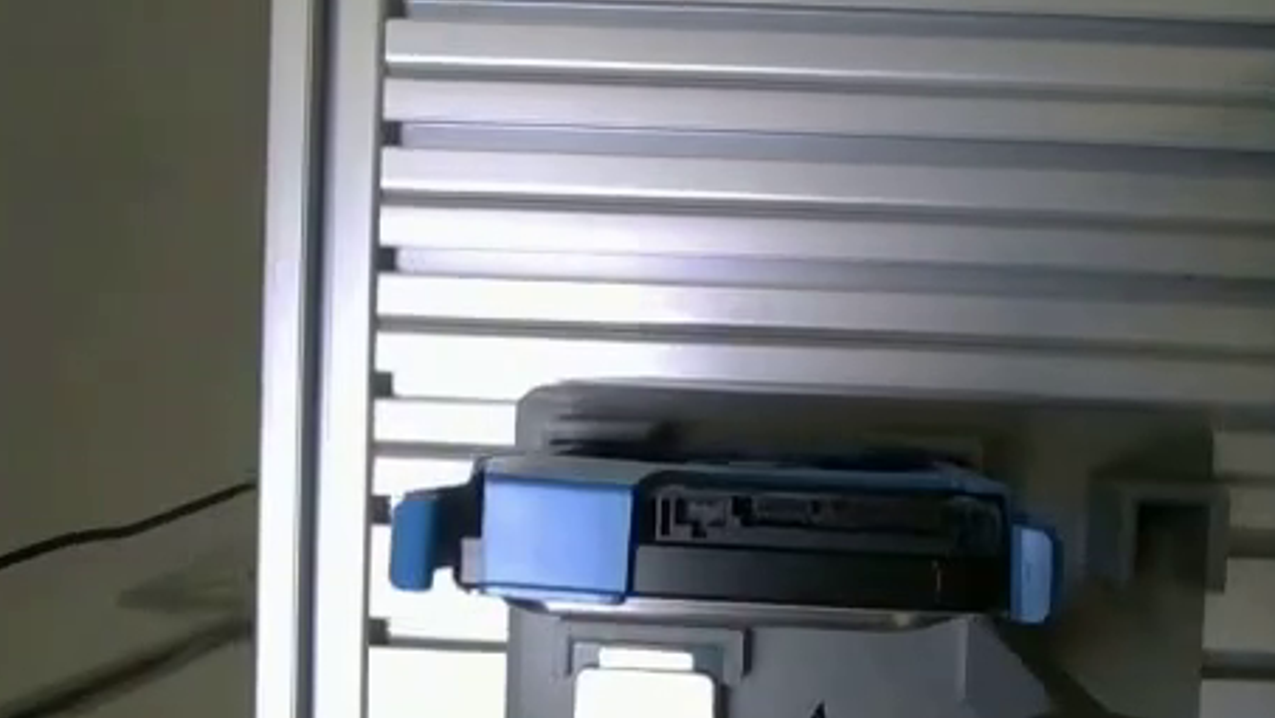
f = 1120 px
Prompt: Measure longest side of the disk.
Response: roughly 10.9 centimetres

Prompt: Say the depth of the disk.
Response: roughly 19.7 centimetres

